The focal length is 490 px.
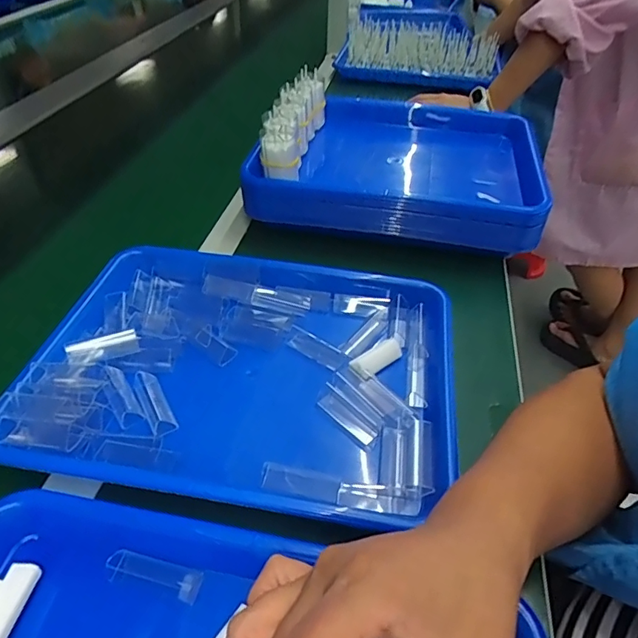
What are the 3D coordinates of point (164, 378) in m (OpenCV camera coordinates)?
(-0.129, 0.049, 0.404)

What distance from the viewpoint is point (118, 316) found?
444 millimetres

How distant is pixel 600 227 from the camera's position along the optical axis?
0.88 meters

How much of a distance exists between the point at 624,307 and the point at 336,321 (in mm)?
1038

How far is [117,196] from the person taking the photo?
1537mm

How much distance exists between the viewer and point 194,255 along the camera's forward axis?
48.8cm

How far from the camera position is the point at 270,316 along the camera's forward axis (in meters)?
0.45

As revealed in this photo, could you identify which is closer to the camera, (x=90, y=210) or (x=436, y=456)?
(x=436, y=456)

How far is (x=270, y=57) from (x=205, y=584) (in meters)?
0.92

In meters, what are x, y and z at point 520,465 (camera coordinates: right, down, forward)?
(0.114, 0.082, 0.274)

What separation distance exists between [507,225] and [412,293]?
127 mm

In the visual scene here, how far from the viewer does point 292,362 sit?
421 millimetres

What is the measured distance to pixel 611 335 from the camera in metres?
1.24

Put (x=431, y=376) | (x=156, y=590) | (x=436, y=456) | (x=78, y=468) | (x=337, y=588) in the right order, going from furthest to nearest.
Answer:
1. (x=431, y=376)
2. (x=436, y=456)
3. (x=78, y=468)
4. (x=156, y=590)
5. (x=337, y=588)

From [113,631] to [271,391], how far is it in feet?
0.62

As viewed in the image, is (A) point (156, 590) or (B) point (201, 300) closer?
(A) point (156, 590)

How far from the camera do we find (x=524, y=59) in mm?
700

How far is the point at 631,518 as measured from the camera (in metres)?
0.29

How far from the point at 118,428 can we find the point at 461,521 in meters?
0.26

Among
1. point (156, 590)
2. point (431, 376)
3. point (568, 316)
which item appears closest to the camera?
point (156, 590)

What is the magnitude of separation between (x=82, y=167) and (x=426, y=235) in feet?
4.46

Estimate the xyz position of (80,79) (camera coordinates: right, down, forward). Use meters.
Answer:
(-0.675, -0.677, 1.377)

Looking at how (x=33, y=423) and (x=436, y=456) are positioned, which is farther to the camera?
(x=436, y=456)
